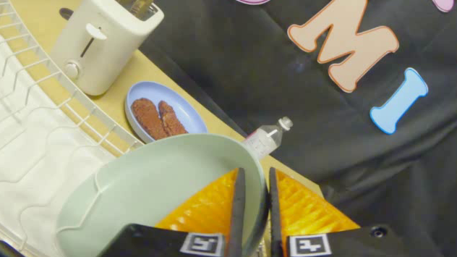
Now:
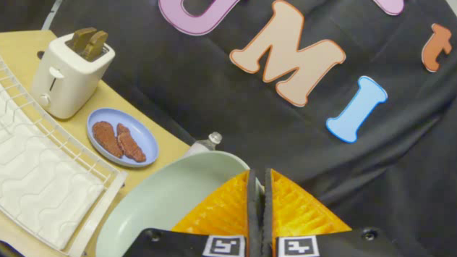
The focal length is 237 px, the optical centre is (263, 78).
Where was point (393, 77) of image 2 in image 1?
[434, 73]
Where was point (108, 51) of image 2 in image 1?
[156, 11]
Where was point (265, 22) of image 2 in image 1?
[329, 0]
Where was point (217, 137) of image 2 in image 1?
[287, 123]
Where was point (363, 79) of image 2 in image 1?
[409, 71]
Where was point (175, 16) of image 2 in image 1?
out of view
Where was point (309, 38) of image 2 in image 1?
[369, 22]
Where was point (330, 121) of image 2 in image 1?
[374, 110]
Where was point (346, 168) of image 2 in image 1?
[379, 159]
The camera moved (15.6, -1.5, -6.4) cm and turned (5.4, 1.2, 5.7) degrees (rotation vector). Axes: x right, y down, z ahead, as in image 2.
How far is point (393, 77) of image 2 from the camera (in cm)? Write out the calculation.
Match in image 1: (434, 73)
Lens distortion: too large to triangulate
Depth ≈ 88.5 cm
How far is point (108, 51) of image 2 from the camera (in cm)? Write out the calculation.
Match in image 1: (156, 11)
Lens distortion: too large to triangulate
Depth ≈ 54.4 cm
